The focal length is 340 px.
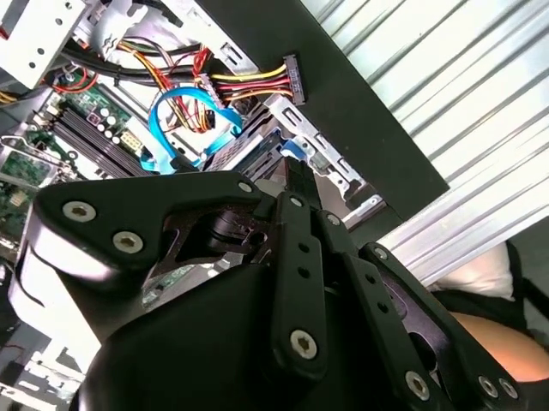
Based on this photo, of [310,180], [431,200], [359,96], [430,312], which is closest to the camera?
[430,312]

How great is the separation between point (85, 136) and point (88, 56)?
0.11 meters

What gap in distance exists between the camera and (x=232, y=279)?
82mm

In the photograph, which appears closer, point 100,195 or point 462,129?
point 100,195

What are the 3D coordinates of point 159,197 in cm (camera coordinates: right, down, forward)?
(-3.0, -0.2, 8.8)

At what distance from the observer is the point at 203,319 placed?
68 mm

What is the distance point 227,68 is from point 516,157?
0.37 meters

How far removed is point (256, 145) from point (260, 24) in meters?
0.08

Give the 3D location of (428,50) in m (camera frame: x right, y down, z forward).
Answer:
(0.153, -0.152, 0.332)

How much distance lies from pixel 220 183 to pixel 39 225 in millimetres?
54

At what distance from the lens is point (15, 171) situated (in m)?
0.37

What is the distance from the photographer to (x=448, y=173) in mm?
402

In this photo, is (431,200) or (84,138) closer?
(431,200)

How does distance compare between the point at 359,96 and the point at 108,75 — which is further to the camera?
the point at 108,75

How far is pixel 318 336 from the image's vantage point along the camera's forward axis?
0.222ft

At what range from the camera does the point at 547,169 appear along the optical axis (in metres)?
0.40

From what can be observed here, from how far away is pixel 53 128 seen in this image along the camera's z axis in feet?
1.12

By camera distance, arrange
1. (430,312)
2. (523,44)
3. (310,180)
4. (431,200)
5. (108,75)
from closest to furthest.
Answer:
(430,312)
(310,180)
(431,200)
(108,75)
(523,44)

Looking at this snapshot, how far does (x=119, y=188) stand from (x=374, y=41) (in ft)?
1.05

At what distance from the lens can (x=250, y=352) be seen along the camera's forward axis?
67 millimetres

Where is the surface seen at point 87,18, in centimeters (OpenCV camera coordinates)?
(-14.4, -14.4, 26.0)

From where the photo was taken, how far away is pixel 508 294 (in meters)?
0.78
